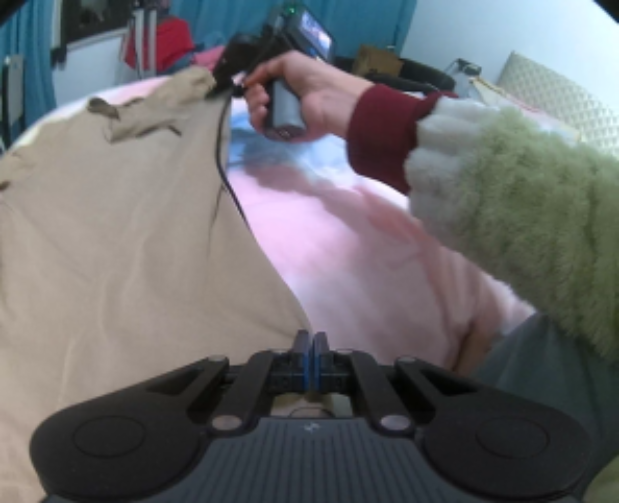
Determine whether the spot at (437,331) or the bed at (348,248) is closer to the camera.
The spot at (437,331)
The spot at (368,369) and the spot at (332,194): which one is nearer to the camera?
The spot at (368,369)
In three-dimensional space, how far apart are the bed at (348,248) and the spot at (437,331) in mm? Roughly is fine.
106mm
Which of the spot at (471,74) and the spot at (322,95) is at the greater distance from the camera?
The spot at (471,74)
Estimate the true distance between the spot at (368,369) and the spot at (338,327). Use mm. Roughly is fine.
107mm
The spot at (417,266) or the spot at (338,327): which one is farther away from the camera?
The spot at (417,266)
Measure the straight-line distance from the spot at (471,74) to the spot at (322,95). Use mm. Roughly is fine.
1609mm
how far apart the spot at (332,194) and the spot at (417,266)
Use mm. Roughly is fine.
127mm
